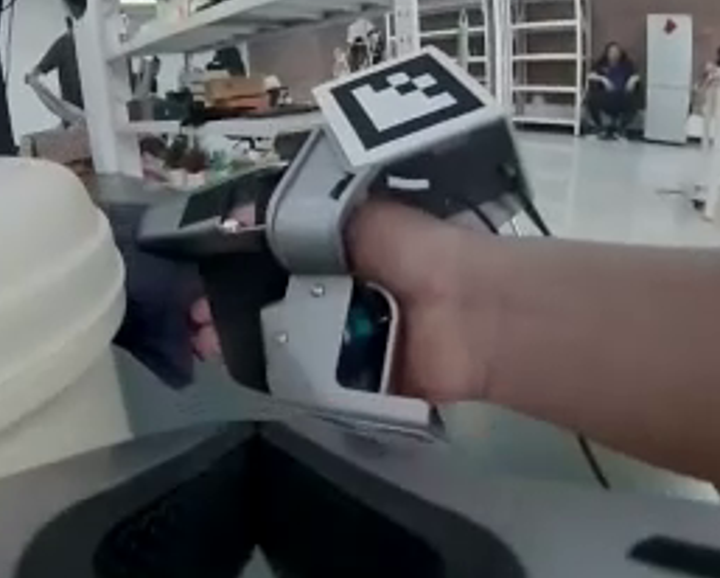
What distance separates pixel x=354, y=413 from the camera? 15.2 cm
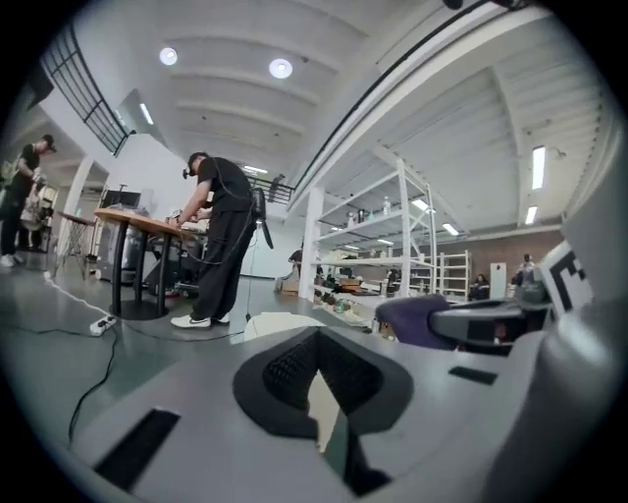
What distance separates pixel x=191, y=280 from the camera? 205.7 cm
